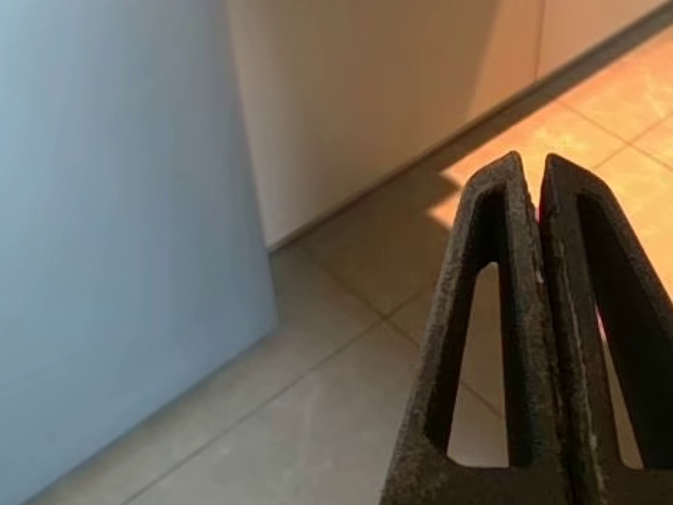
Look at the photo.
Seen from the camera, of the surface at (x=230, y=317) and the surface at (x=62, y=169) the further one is the surface at (x=230, y=317).
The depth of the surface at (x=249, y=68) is 119 cm.
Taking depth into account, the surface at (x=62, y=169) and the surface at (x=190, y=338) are 36 cm apart.
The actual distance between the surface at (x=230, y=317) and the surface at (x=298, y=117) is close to 29 cm.
